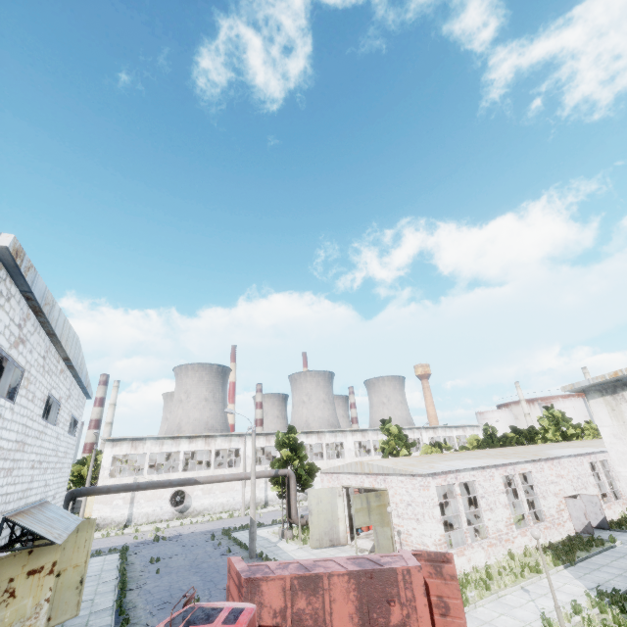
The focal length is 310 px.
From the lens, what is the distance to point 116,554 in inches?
1026

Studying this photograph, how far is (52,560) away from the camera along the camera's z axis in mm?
11352

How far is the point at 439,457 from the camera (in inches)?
987

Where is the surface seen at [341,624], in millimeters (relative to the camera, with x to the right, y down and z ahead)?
(820, 9131, 9203)

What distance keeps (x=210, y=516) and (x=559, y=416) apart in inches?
2293

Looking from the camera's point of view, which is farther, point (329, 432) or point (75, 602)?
point (329, 432)

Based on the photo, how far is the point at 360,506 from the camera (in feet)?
64.7

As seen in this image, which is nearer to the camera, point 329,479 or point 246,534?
point 329,479

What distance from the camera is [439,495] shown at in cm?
3566

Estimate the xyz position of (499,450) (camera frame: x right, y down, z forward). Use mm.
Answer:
(17349, 12772, 29297)

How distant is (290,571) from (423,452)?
35.5 m

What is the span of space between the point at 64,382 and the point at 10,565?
7.12 m

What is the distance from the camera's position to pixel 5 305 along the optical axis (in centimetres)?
776

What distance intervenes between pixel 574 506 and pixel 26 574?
31481 mm

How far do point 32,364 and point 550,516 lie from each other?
3091 cm

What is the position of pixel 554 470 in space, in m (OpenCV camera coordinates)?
(18.48, 12.08, 24.09)

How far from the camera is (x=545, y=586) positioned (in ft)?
49.1

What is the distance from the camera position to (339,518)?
79.4 ft

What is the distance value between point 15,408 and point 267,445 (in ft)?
138

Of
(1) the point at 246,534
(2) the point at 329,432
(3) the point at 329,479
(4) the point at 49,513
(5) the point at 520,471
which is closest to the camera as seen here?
(4) the point at 49,513

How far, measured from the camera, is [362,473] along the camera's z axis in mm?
23141

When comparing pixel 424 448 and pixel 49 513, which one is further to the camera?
pixel 424 448

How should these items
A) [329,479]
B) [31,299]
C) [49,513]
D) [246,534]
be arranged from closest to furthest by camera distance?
[31,299]
[49,513]
[329,479]
[246,534]
